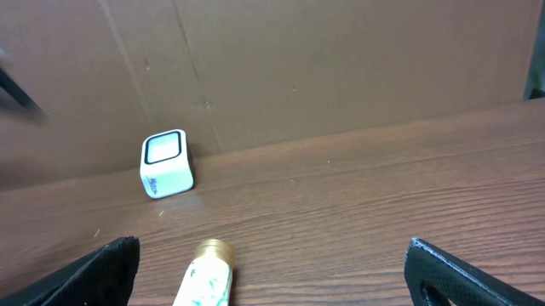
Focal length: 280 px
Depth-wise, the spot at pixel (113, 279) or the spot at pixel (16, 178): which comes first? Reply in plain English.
The spot at pixel (113, 279) is closer to the camera.
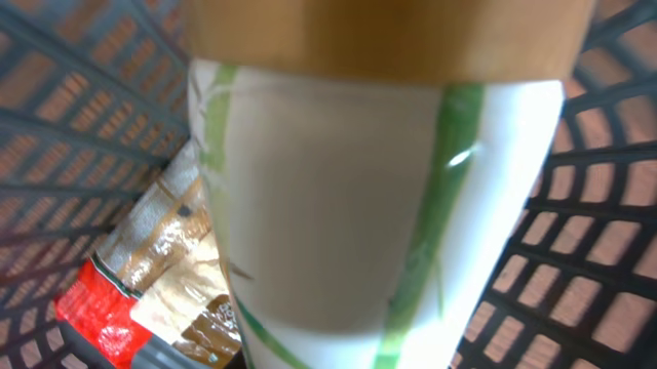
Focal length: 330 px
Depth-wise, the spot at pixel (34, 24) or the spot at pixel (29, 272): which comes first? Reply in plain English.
The spot at pixel (34, 24) is closer to the camera.
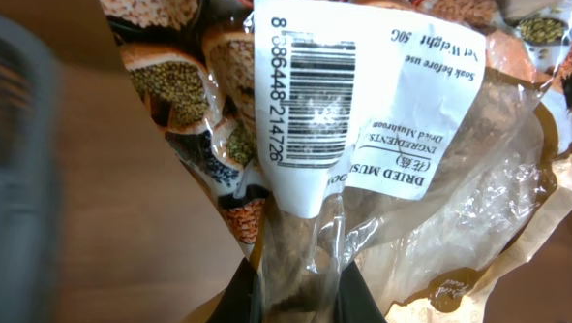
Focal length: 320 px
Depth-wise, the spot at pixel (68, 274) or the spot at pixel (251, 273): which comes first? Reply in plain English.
The spot at pixel (251, 273) is closer to the camera.
